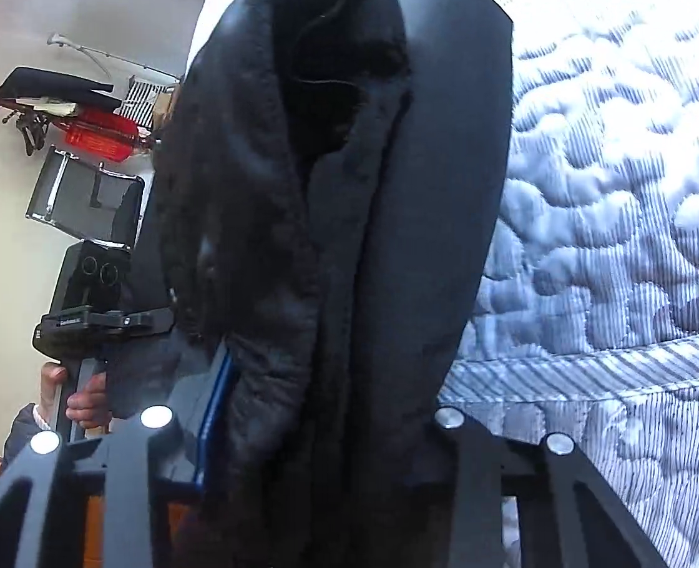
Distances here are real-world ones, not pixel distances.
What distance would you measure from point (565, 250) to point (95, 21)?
2.925 meters

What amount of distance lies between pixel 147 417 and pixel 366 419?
5.2 centimetres

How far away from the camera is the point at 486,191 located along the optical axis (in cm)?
8.8

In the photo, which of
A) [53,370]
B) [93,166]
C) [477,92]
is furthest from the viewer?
[93,166]

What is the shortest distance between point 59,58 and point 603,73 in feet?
9.804

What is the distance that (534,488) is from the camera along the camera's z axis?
0.234 ft

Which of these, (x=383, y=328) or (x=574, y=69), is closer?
(x=383, y=328)

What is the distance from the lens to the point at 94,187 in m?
1.731

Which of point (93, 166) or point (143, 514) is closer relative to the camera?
point (143, 514)

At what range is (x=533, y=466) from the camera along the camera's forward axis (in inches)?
2.98

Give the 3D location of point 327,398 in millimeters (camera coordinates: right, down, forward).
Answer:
(-5, 27, 88)

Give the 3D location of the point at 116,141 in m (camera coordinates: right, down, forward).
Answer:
(-1.384, -0.844, 1.873)

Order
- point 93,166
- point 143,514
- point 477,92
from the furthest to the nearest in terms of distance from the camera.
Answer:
point 93,166 → point 477,92 → point 143,514

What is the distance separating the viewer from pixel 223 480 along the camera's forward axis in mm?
84

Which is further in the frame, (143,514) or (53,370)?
(53,370)

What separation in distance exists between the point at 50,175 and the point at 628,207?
6.539ft

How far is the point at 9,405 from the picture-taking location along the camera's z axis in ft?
5.129

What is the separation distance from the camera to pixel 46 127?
5.336ft

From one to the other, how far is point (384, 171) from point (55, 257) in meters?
2.485

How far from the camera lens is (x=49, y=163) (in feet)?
4.461

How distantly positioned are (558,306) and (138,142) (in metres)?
2.435

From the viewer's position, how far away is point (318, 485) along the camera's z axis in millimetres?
90

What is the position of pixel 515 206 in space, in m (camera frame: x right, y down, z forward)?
(0.069, -0.030, 0.144)
